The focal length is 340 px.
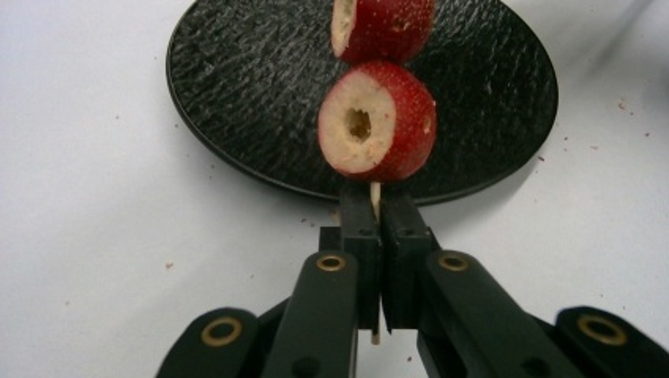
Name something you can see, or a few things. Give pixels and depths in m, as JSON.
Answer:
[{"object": "thin wooden skewer", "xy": [376, 196], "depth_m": 0.094}]

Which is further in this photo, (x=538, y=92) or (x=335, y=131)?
(x=538, y=92)

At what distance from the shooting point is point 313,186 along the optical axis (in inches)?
5.32

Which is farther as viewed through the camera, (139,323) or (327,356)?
(139,323)

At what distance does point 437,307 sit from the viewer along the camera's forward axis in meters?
0.06

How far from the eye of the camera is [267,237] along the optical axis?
0.15 meters

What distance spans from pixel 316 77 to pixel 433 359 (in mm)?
157

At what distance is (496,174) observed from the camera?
0.14 meters

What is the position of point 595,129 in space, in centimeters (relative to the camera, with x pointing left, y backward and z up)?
(-14.9, -19.2, 3.3)

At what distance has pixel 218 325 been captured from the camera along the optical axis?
58 millimetres

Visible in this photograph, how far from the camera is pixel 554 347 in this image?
4.8 cm

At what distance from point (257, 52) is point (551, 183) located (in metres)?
0.17

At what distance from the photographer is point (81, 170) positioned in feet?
0.52

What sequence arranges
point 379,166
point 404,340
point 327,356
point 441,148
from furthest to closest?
point 441,148 > point 404,340 > point 379,166 > point 327,356

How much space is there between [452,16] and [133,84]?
200 millimetres

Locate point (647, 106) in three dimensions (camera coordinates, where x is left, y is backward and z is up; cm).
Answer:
(-19.1, -20.6, 5.0)

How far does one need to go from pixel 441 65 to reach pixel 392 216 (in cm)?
15.0

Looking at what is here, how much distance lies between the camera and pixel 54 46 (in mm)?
206
